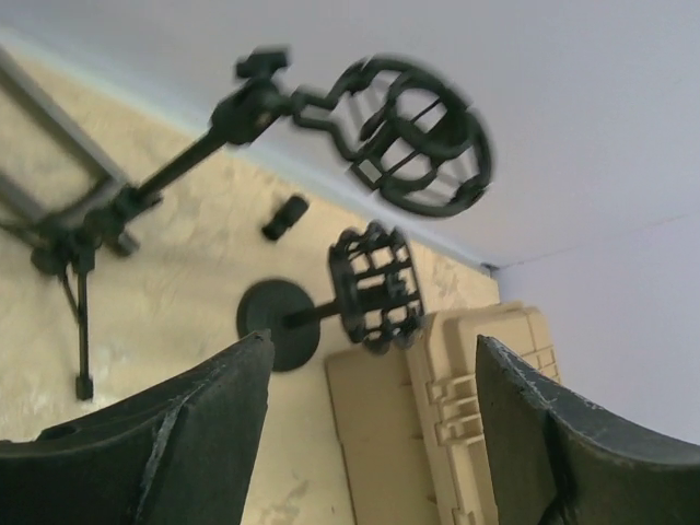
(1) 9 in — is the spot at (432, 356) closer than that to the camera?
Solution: Nope
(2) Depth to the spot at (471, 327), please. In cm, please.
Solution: 45.6 cm
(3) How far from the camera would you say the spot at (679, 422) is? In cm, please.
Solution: 72.8 cm
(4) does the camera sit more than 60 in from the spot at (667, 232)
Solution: Nope
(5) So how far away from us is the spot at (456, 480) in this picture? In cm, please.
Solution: 42.2 cm
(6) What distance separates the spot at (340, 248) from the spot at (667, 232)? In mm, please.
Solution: 747 mm
